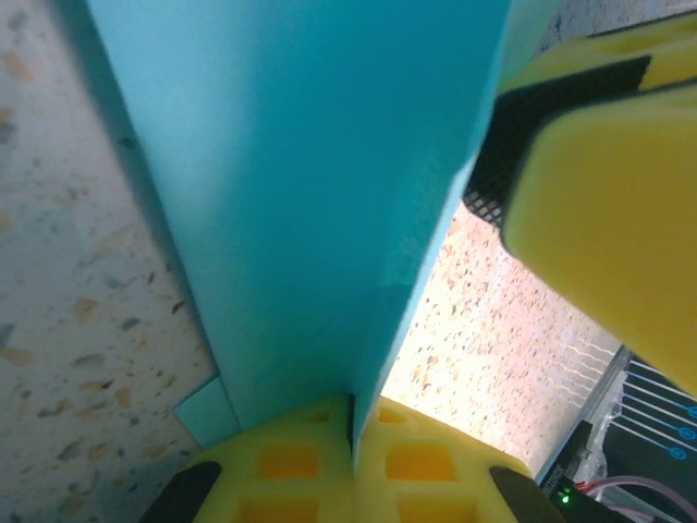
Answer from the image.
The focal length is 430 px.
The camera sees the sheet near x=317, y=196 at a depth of six centimetres.
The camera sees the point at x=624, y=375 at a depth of fifty-seven centimetres.
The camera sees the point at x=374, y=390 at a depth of seven centimetres.
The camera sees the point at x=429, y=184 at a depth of six centimetres.
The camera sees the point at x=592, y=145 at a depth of four centimetres.
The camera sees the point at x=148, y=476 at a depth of six centimetres.
